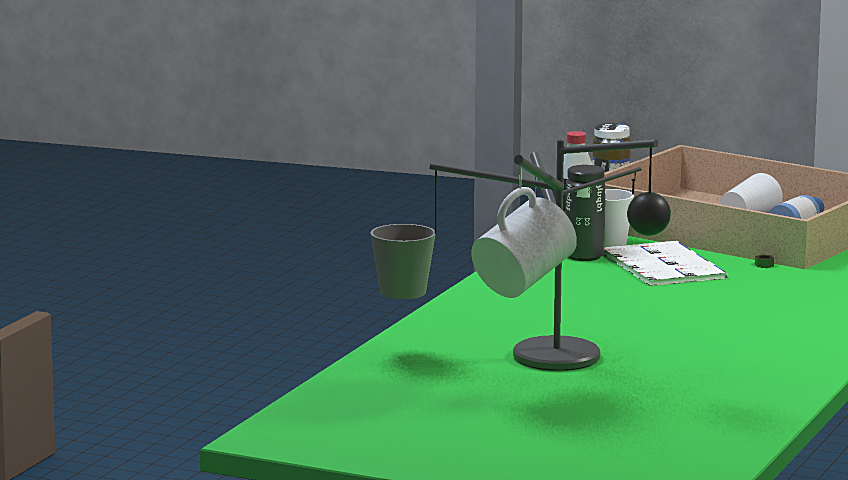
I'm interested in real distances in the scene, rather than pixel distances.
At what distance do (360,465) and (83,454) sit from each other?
205.6 cm

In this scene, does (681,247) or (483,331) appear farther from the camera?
(681,247)

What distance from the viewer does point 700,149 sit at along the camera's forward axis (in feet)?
15.059

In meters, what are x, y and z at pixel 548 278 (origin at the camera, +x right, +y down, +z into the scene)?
(0.185, 0.057, 4.130)

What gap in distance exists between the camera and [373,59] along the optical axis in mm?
7377

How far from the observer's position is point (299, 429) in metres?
3.486

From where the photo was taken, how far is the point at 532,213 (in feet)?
11.782

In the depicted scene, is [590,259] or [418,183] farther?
[418,183]

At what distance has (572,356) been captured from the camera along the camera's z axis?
3728mm

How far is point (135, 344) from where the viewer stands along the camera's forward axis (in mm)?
5992

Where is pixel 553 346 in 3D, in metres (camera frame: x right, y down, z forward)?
(0.175, 0.144, 3.763)

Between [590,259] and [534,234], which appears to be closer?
[534,234]

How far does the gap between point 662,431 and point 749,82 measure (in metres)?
3.689

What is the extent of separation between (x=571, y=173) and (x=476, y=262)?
2.033 feet

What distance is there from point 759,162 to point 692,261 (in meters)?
0.403

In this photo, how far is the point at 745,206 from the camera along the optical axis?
4.366 m

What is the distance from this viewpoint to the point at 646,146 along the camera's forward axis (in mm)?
3581
